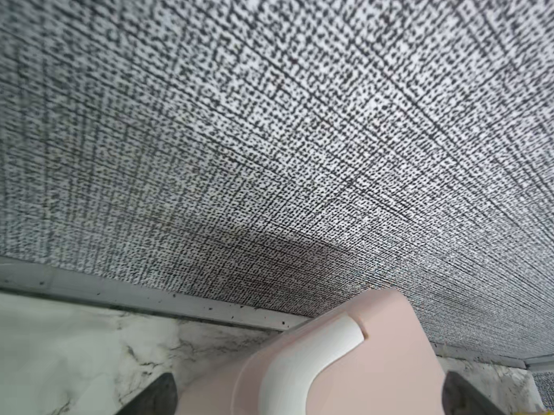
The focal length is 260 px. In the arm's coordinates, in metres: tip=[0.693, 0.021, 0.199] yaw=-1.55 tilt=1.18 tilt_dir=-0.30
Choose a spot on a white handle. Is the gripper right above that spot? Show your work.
White handle: at (297, 383)
Going straight down, the gripper lands at: (248, 395)
Error right in the picture ≈ 0.019 m
Error up in the picture ≈ 0.005 m
Picture right, in the arm's axes = (cos(yaw), sin(yaw)) = (cos(-1.55), sin(-1.55)) = (0.021, -1.000)
Picture up, in the arm's axes = (-sin(yaw), cos(yaw)) = (1.000, 0.021)
Move = error right × picture right + error up × picture up = 0.019 × (0.021, -1.000) + 0.005 × (1.000, 0.021) = (0.005, -0.019) m
New position = tip + move = (0.693, 0.021) + (0.005, -0.019) = (0.698, 0.002) m
Distance to move = √(0.005² + (-0.019)²) = 0.01965 m
Lined up (within 0.02 m)? 0.01965 < 0.02, so yes
